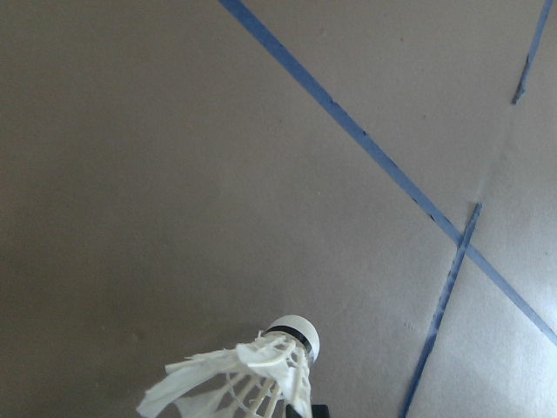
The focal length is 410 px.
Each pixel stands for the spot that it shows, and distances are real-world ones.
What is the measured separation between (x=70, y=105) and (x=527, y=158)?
1.287ft

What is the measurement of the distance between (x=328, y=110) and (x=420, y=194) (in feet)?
0.329

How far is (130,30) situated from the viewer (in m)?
0.181

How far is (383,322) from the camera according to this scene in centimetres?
27.2

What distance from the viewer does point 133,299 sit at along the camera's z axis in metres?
0.181

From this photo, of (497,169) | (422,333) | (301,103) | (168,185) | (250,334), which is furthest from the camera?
(497,169)

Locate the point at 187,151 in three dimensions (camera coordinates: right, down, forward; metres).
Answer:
(-0.043, -0.031, 0.195)

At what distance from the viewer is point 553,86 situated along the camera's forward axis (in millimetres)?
424

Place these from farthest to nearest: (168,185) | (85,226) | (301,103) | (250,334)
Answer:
(301,103), (250,334), (168,185), (85,226)

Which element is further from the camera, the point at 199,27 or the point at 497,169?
the point at 497,169

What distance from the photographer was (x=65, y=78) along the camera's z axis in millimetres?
166

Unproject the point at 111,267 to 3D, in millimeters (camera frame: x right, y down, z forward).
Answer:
(-71, 22, 175)

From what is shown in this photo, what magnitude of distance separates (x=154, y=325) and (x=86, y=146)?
0.083 metres

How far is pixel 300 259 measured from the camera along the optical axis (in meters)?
0.234

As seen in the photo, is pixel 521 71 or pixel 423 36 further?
pixel 521 71

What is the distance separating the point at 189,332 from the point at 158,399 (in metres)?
0.031

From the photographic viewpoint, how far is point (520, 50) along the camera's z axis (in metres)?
0.384

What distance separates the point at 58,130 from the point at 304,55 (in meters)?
0.139

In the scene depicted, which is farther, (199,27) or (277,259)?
(277,259)

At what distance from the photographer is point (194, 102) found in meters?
0.198

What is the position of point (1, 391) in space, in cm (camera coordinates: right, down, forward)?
(-10.4, 6.6, 15.3)

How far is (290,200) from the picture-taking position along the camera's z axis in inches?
9.05

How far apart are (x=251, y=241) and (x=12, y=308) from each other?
10.8 cm
